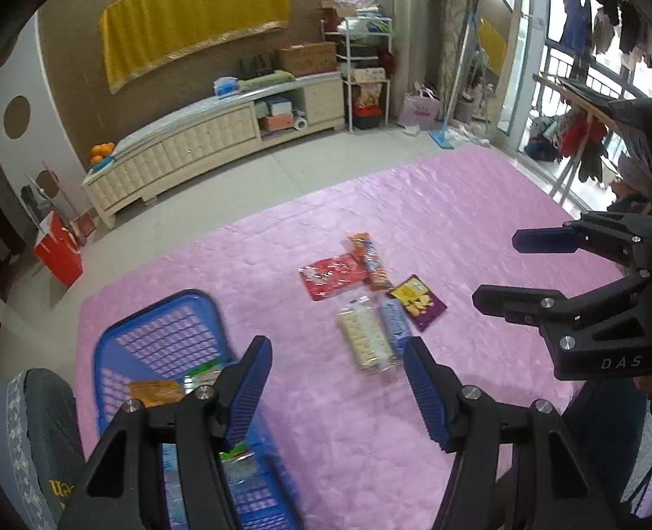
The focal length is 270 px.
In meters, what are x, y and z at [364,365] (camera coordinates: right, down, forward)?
(0.045, 0.118, 0.294)

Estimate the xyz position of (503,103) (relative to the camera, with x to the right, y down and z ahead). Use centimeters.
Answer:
(119.0, -111.4, 124.6)

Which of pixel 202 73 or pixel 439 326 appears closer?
pixel 439 326

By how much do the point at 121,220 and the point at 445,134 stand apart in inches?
87.15

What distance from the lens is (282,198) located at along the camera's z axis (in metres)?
1.217

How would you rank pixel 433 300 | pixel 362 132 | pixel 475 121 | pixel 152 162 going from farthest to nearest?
pixel 475 121 → pixel 362 132 → pixel 152 162 → pixel 433 300

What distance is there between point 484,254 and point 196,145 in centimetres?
148.4

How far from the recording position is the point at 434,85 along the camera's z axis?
1530mm

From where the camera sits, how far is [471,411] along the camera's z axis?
0.196 feet

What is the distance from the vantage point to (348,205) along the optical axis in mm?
479

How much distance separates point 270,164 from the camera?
1419 millimetres

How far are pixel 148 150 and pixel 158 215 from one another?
1.244 feet

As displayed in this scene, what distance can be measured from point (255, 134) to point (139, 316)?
1.463 m

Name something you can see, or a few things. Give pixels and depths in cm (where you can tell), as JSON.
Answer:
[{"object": "pink cloth", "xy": [484, 223], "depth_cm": 42.9}, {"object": "blue-wrapped pack", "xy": [395, 322], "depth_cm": 31.6}, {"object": "clear cracker pack", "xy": [365, 337]}, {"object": "red packet", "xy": [332, 277], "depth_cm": 37.8}, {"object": "orange tube pack", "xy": [371, 259], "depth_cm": 36.9}, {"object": "purple-and-yellow chip bag", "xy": [419, 303], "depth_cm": 33.6}]

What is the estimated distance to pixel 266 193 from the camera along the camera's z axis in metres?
1.256

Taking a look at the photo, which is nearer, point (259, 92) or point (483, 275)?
point (483, 275)

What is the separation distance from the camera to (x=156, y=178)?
1.260 metres

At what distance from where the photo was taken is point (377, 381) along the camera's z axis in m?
0.285
